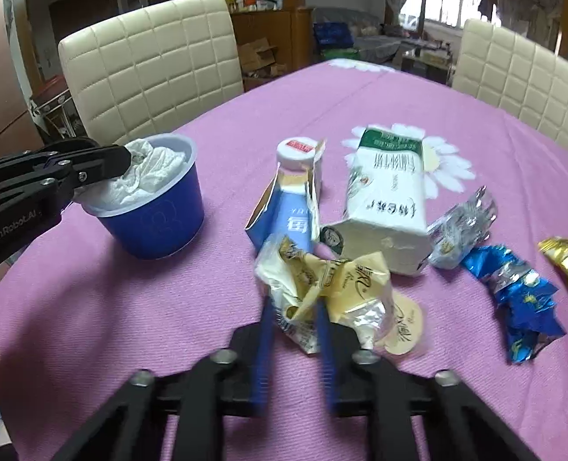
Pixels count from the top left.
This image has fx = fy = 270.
Need the camera-distance difference: the point at [215, 97] minus the point at [457, 298]. Report lengths in cm. Leave out the unit. Answer: 43.6
Would you say the point at [300, 244] lies more than 6.4 centimeters from where the camera is? (yes/no) Answer: Yes
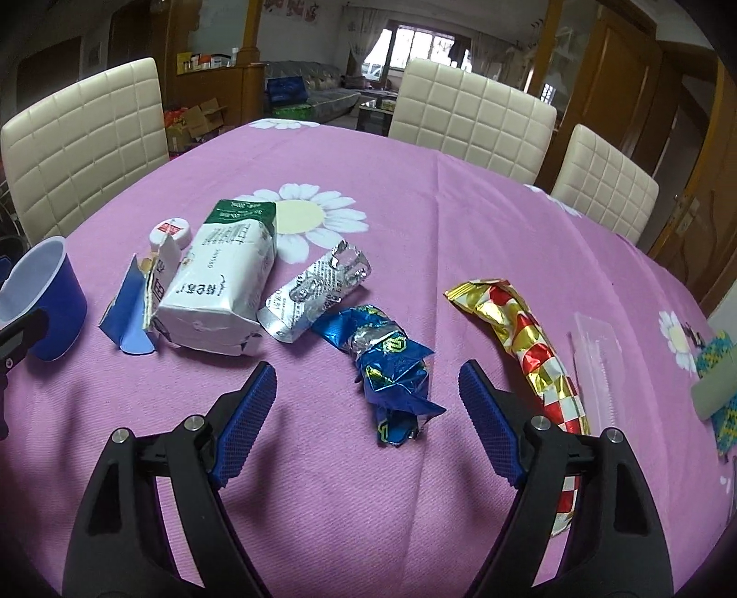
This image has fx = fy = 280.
Need the camera-distance difference: the point at [470, 75] minus the point at [200, 277]. Report lengths in cm. Leave out the unit. Answer: 37.2
Would you say the point at [140, 158] lies more than 90 centimeters from where the camera is? (yes/no) Answer: No
